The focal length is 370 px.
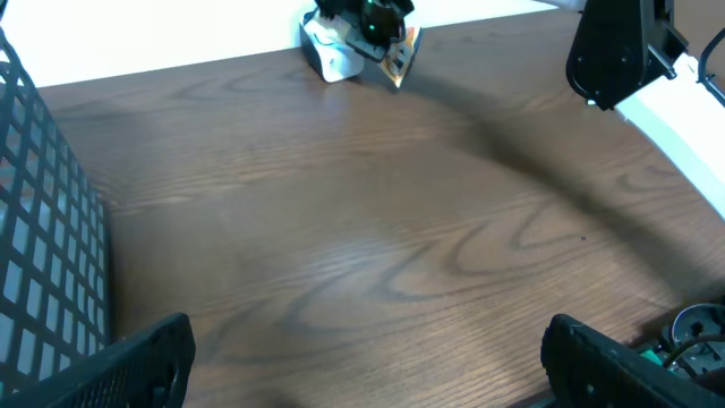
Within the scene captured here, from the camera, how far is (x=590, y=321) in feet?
1.393

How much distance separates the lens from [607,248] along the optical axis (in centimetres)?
49.0

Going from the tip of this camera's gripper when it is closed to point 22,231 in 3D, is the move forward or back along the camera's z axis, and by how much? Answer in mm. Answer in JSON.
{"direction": "forward", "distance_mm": 148}

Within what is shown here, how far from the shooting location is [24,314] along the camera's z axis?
22.5cm

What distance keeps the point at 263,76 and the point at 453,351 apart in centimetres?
56.9

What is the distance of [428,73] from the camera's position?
72.9cm

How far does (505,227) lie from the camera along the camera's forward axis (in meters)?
0.503

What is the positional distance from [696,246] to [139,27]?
36.53 inches

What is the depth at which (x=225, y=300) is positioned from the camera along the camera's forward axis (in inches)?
16.21

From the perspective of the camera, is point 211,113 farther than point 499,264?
Yes

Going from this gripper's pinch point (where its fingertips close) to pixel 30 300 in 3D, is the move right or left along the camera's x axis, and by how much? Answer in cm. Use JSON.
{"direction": "left", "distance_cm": 21.6}

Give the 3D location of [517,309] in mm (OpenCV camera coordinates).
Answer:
(177, 124, 429)

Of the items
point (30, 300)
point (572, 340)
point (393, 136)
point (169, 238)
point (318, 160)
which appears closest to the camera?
point (572, 340)

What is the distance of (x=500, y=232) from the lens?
19.56 inches

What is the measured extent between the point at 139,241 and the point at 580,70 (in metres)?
0.524

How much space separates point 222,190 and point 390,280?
0.262 metres

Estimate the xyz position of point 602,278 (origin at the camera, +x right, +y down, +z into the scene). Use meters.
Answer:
(0.299, 0.094, 0.462)

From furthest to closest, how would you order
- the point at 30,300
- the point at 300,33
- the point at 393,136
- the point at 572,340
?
the point at 300,33
the point at 393,136
the point at 30,300
the point at 572,340

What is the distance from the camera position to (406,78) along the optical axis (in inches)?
27.92

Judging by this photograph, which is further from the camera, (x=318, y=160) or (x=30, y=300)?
(x=318, y=160)

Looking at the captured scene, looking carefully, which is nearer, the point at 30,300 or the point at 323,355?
the point at 30,300

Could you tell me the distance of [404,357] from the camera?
1.269ft

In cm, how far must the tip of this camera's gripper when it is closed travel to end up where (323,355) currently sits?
31.6

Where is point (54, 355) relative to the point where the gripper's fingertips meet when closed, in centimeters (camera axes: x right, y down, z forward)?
(-21.3, 7.0, 15.5)

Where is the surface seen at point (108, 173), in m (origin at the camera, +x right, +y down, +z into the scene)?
(-0.365, -0.043, 0.515)

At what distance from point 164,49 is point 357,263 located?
0.548 m

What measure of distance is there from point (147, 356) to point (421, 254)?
1.328 ft
